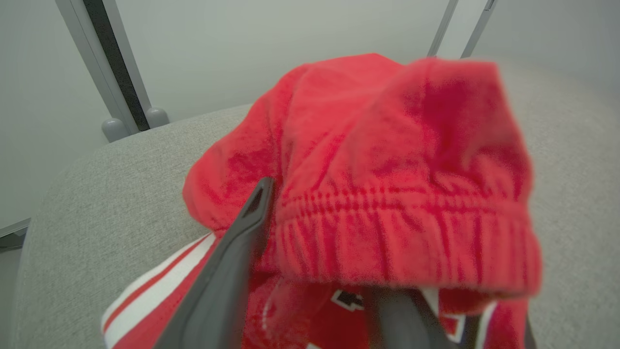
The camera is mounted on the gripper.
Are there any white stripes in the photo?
Yes, at the lower left.
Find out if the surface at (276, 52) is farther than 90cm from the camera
no
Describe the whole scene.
A bunched-up red garment with white stripes and a gathered, elastic-looking edge lies on a speckled grey surface. Dark gripper fingers reach in from the bottom of the picture, close to the fabric. Behind it are pale panels with metallic strips.
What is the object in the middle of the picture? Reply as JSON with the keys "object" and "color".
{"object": "garment", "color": "red"}
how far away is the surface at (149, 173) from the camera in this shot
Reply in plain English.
About 22.6cm from the camera.
